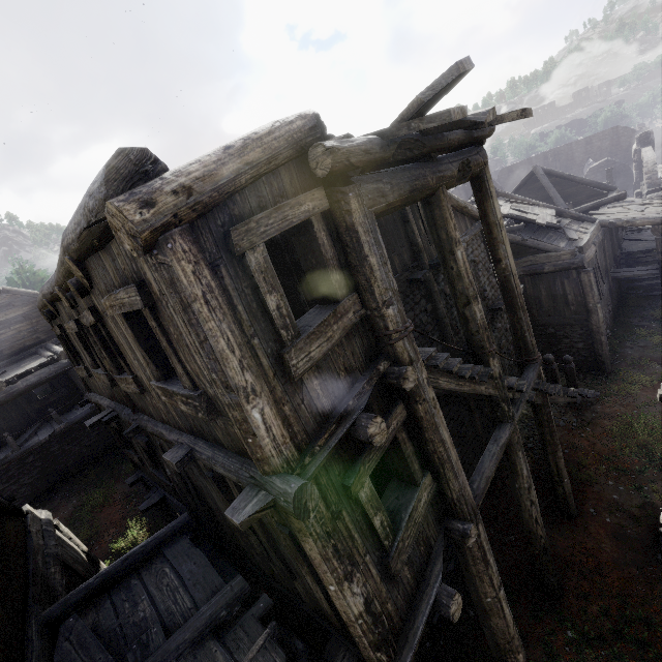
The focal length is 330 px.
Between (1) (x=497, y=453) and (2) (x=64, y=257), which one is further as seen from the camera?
(1) (x=497, y=453)

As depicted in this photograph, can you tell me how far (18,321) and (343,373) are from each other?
1857cm

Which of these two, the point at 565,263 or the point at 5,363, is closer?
the point at 565,263

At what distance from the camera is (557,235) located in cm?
1480

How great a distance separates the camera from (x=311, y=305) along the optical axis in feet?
20.3

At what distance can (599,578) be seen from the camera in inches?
316

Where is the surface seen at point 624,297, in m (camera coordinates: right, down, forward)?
(16.72, -1.92, 18.88)

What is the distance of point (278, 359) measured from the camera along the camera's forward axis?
10.6 feet

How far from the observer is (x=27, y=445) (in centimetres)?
1323

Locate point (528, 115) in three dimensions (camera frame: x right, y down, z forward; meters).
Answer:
(3.22, -3.52, 5.40)

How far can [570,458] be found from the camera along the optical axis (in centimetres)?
1117

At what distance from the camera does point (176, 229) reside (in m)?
2.53

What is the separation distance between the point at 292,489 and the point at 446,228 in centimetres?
459

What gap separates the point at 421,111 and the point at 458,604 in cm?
614

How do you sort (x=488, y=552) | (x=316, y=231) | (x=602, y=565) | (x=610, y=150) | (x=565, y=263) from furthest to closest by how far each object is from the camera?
(x=610, y=150)
(x=565, y=263)
(x=602, y=565)
(x=488, y=552)
(x=316, y=231)

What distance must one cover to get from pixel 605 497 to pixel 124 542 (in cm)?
1538

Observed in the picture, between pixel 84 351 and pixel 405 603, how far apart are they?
25.6 feet

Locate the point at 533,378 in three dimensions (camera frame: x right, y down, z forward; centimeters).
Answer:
(473, 110, 773)

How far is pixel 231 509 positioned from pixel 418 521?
104 inches

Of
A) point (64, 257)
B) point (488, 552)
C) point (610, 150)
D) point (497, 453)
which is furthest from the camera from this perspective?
point (610, 150)

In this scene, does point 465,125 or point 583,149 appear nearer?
point 465,125

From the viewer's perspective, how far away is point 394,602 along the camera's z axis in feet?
13.1

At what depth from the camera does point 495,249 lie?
727 centimetres
